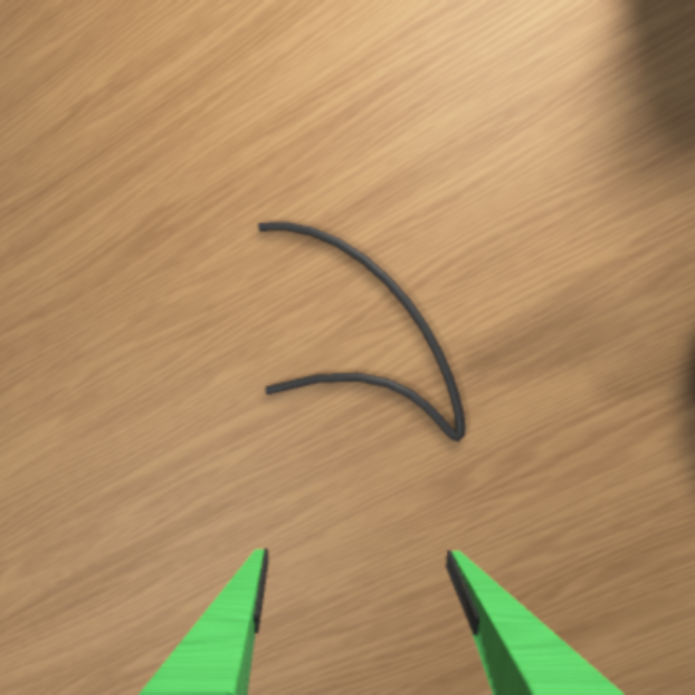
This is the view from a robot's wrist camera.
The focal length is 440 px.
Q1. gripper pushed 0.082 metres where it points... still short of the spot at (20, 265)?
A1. yes

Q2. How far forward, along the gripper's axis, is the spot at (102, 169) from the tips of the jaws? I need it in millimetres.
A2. about 196 millimetres

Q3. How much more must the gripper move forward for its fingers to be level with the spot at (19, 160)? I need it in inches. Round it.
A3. about 8 inches

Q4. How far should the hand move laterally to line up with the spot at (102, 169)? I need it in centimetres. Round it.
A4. left by 16 centimetres

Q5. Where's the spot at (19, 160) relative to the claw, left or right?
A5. left

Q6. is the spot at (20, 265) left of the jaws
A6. yes

